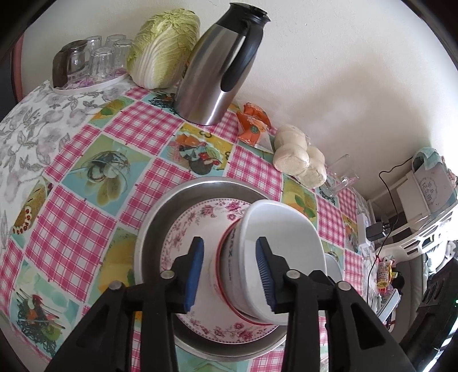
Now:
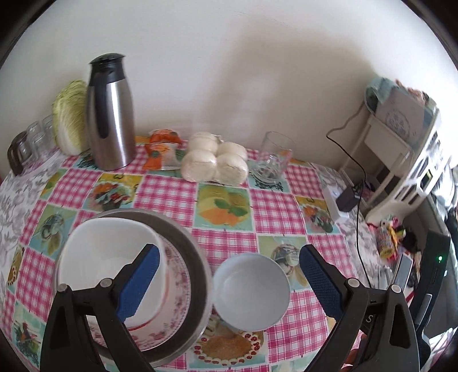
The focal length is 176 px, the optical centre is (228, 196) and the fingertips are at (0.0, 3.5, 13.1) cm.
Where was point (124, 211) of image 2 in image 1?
[237, 183]
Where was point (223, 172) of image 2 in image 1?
[309, 174]
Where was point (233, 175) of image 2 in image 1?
[314, 180]
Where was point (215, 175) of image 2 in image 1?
[301, 173]
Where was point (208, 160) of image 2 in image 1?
[305, 160]
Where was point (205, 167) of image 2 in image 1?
[299, 164]
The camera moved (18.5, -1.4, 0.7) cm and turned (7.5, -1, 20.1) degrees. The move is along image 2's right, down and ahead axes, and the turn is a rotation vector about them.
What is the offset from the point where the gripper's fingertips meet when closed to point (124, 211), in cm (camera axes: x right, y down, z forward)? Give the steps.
In image 1: (237, 183)
Lens distortion: too large to triangulate
Estimated depth ≈ 24.7 cm
Right of the camera ≈ -16.6 cm
Down from the camera ≈ 2.3 cm
From the fingertips = (right, down, depth) − fingertips = (-16.6, 2.3, 24.7) − (0.0, 3.5, 13.1) = (-16.6, -1.2, 11.6) cm
Is that point where the fingertips would close? no
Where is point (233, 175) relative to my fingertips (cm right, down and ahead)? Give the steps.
In image 1: (314, 180)
Lens distortion: too large to triangulate
Estimated depth ≈ 38.2 cm
Right of the camera ≈ 1.0 cm
Down from the camera ≈ -4.7 cm
From the fingertips = (right, down, depth) − fingertips = (1.0, -4.7, 38.2) − (0.0, 3.5, 13.1) = (1.0, -8.2, 25.1) cm
Is that point where the fingertips would close? no
